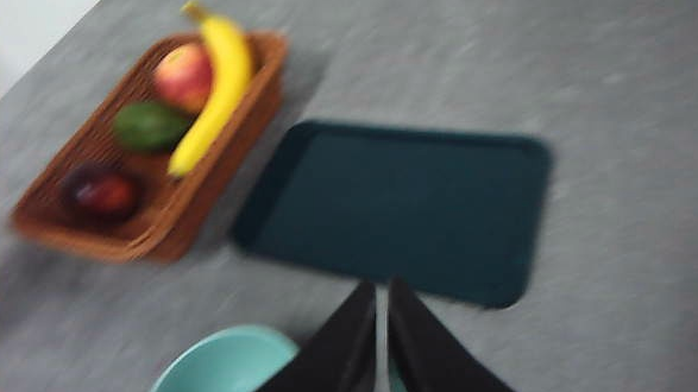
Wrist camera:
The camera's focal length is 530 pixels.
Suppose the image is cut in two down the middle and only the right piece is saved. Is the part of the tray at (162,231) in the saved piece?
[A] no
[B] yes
A
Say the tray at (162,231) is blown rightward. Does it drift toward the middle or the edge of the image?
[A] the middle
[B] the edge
A
